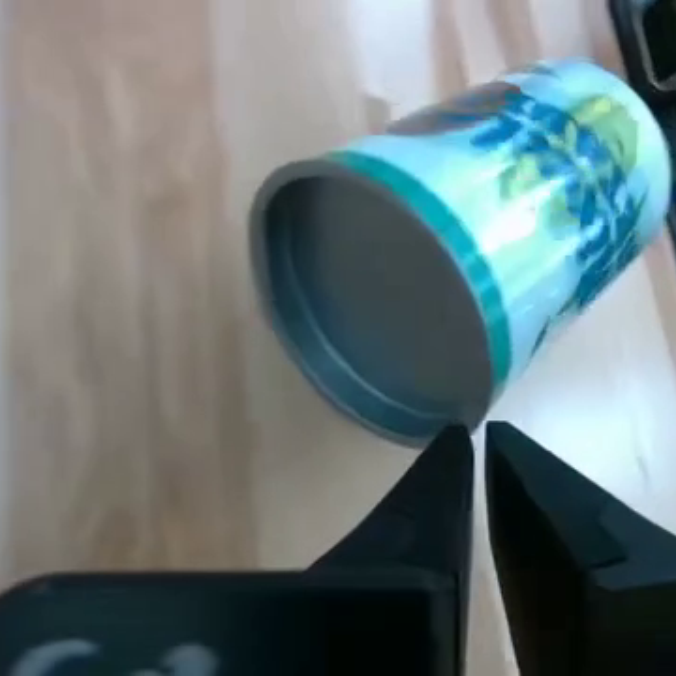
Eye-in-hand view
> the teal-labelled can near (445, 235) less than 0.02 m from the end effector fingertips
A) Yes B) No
B
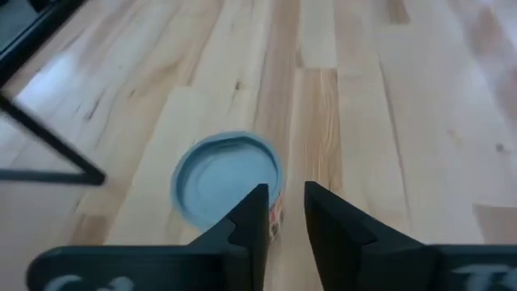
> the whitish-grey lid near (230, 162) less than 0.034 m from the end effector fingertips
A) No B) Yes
A
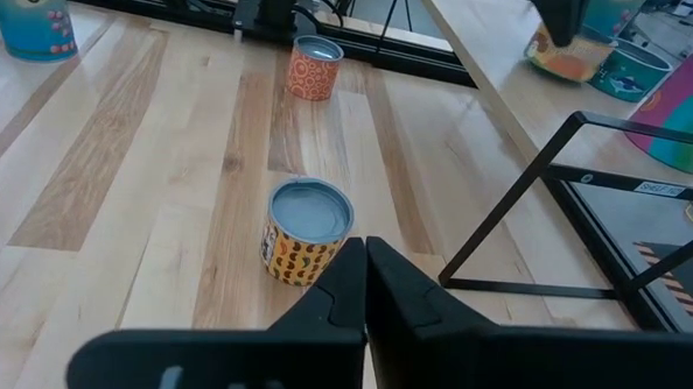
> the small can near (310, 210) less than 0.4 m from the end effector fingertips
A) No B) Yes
B
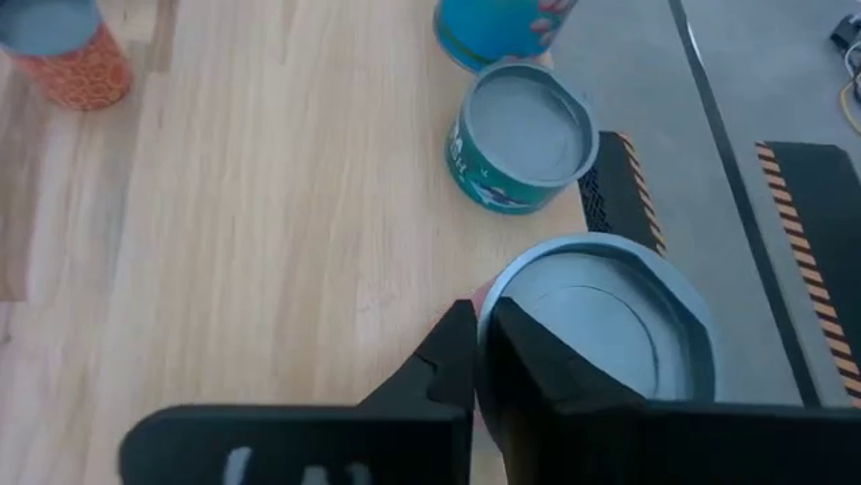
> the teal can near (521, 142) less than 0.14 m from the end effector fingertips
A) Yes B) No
A
